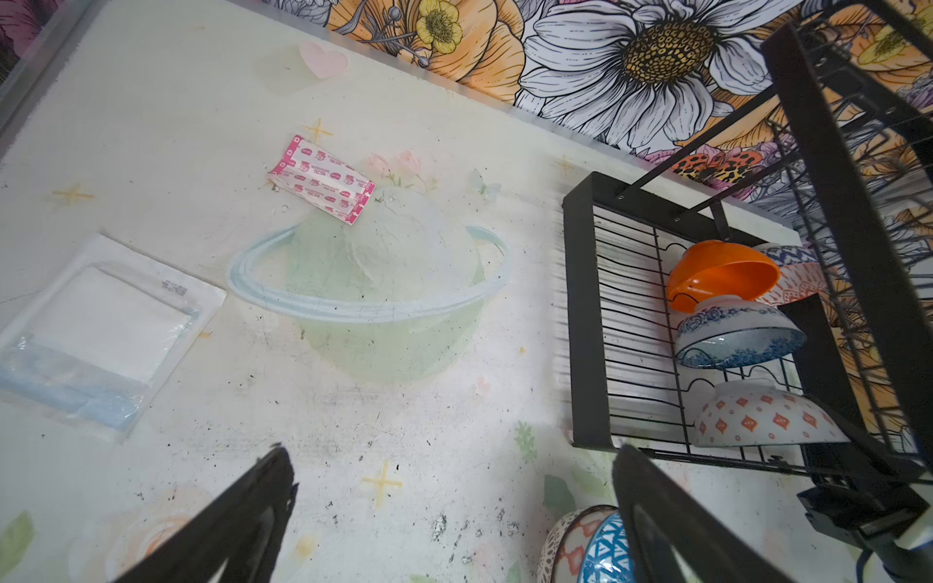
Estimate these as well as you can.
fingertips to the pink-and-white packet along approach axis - 27.8 centimeters
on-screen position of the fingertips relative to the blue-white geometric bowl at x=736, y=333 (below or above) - below
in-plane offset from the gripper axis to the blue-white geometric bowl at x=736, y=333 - 30.1 centimeters to the right and 11.3 centimeters down
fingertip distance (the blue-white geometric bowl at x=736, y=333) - 39.0 centimeters
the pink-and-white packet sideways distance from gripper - 14.1 centimeters to the left
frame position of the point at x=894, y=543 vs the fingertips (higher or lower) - lower
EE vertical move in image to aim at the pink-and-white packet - up
